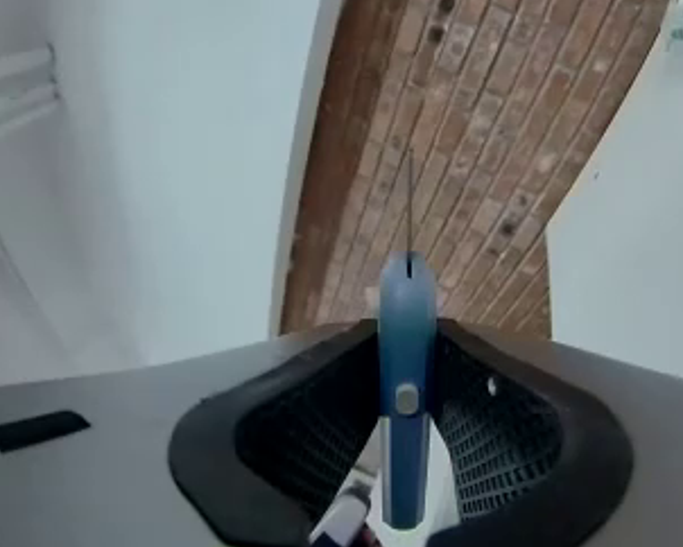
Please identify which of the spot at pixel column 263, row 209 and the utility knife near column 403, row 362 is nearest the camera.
the utility knife near column 403, row 362

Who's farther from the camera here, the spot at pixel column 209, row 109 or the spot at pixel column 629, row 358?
the spot at pixel column 209, row 109

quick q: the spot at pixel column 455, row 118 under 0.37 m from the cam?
no

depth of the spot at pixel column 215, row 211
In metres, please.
1.099 m

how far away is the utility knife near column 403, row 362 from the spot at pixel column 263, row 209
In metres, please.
0.920 m

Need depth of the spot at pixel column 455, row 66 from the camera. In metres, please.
0.600 m

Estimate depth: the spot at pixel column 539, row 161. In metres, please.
0.654 m

